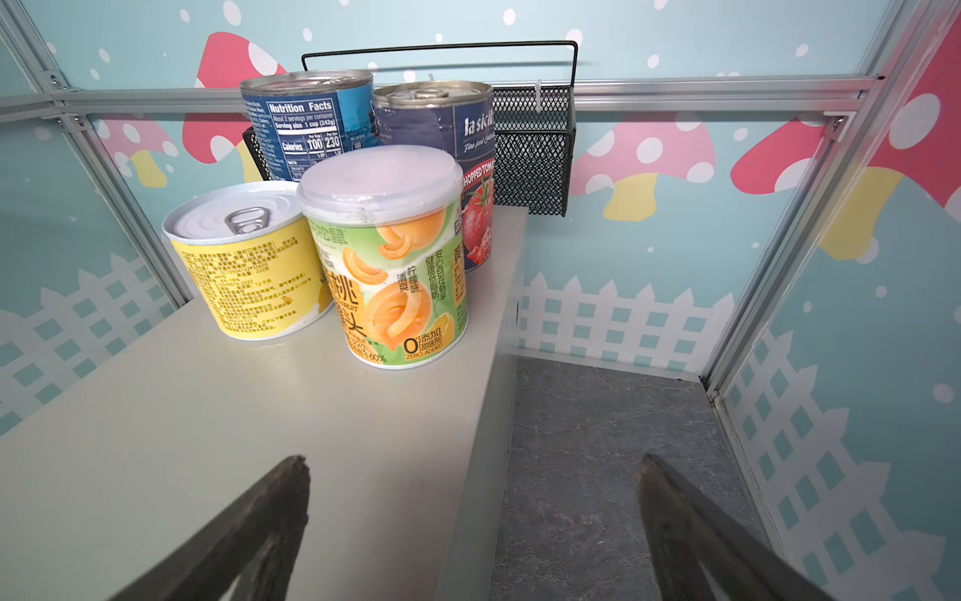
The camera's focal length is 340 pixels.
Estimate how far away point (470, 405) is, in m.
0.159
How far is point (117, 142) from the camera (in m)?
0.652
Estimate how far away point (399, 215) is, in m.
0.134
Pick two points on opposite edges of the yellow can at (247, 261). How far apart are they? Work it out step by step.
Physical span ~ 9.2 cm
Edge pixels: (224, 188), (271, 337)
Span in the image = sqrt((271 - 224)**2 + (337 - 188)**2) = 156 px
